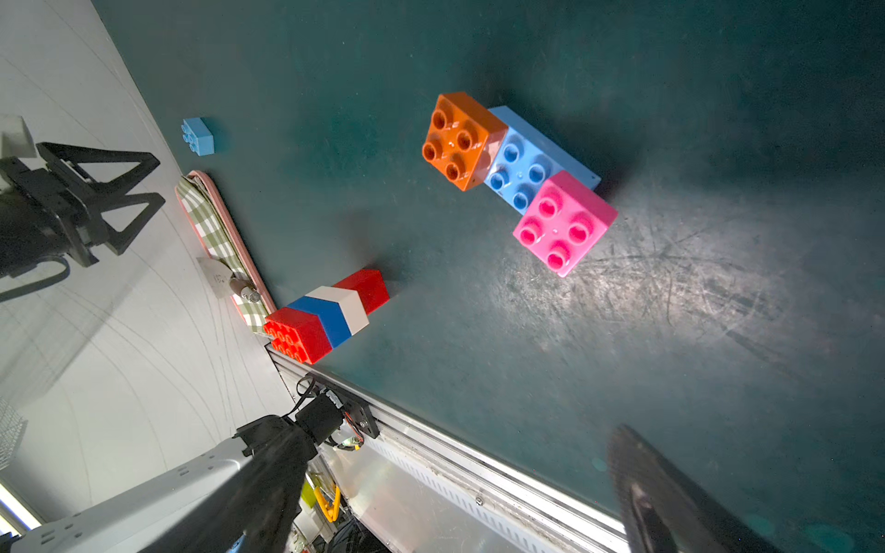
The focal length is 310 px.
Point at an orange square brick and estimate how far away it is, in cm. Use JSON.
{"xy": [465, 135], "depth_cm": 14.8}
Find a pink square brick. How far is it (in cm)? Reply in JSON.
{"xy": [569, 217], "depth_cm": 13.4}
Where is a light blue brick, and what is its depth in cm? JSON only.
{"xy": [198, 137], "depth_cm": 42.0}
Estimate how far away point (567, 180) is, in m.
0.139
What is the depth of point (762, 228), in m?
0.126
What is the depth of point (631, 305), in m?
0.171
